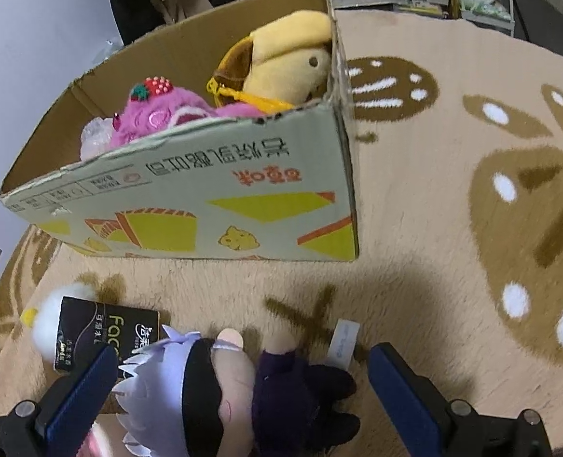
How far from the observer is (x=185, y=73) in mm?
216

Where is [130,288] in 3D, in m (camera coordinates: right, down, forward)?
(-0.114, 0.044, 0.202)

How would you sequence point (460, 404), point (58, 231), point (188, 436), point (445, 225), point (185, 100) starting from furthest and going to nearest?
point (58, 231)
point (445, 225)
point (185, 100)
point (188, 436)
point (460, 404)

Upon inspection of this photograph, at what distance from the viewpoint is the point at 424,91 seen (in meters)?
0.228

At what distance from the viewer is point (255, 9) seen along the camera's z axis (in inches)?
6.45

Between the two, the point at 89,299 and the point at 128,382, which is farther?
the point at 89,299

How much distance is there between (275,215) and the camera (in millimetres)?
135

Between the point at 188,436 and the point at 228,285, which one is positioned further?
the point at 228,285

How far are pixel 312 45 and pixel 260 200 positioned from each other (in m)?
0.110

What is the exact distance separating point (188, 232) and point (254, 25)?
152 mm

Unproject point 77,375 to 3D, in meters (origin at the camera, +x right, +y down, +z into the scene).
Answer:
(-0.063, 0.045, 0.069)

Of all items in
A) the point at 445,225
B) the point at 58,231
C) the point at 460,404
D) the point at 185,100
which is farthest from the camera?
the point at 58,231

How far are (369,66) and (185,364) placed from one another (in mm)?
304

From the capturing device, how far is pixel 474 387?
0.367ft

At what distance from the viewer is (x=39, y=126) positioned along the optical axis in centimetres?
18.4

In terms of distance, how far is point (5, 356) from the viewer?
0.190 m

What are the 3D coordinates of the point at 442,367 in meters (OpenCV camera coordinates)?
(0.084, 0.067, 0.123)

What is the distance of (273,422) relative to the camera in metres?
0.102

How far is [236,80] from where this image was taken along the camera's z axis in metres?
0.165

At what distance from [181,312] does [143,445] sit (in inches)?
3.74

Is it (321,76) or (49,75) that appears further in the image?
(49,75)

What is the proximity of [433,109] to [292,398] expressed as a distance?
0.236 metres

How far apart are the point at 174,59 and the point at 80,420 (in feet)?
0.800
